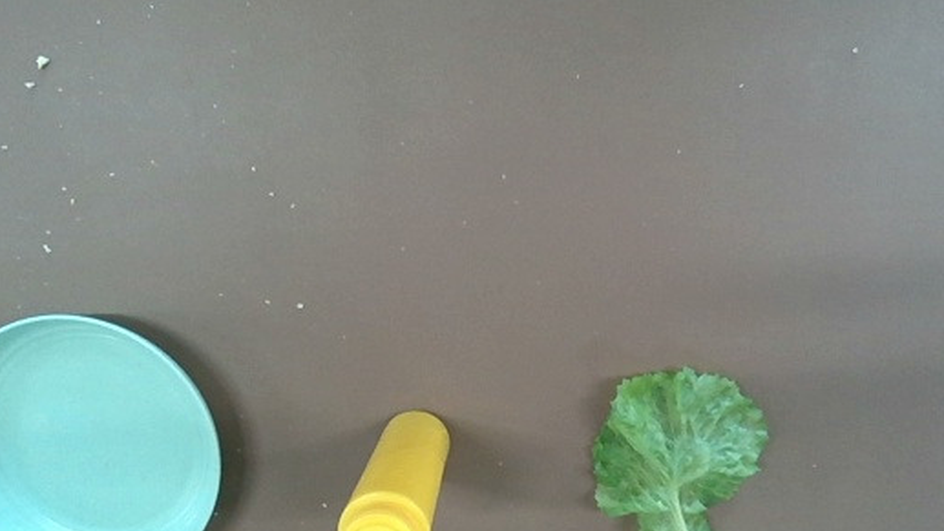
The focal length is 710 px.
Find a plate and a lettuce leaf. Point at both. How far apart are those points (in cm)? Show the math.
Plate: pixel (81, 462), depth ≈ 50.9 cm
Lettuce leaf: pixel (681, 438), depth ≈ 47.0 cm
Gap in the image plane ≈ 42.6 cm
Depth gap = 50.9 - 47.0 = 3.9 cm
Total distance = √(gap in the image plane² + depth gap²) = √(42.6² + 3.9²) = 42.8 cm
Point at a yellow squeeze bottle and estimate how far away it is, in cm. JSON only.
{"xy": [386, 520], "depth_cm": 35.1}
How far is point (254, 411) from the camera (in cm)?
50.1
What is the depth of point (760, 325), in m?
0.476
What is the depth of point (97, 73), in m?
0.459
